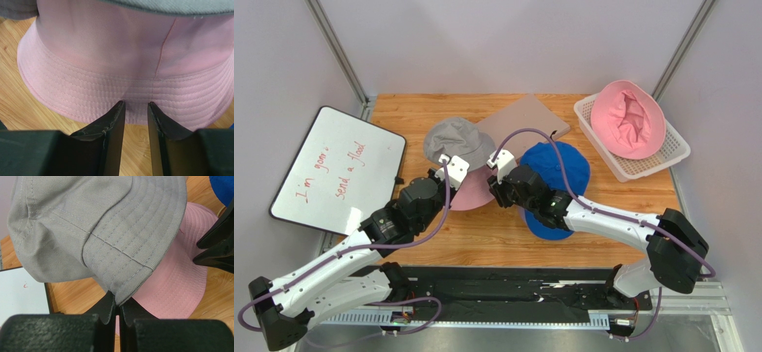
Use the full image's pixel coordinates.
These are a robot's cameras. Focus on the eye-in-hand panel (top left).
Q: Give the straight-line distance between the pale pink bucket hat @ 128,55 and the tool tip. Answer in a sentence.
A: The distance separating the pale pink bucket hat @ 128,55 from the fingertips is 2.0 inches.
